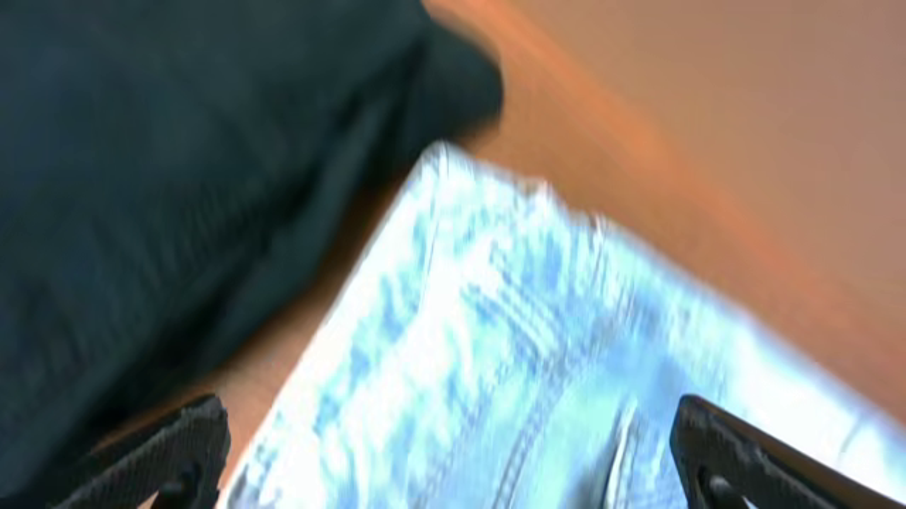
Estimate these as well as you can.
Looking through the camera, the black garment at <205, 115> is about 15.3 centimetres away.
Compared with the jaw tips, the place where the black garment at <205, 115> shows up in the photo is higher.
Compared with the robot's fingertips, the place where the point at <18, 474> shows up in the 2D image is lower.
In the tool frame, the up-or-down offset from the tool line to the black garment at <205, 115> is 4.7 centimetres up.
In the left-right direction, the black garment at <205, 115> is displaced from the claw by 8.2 centimetres left.
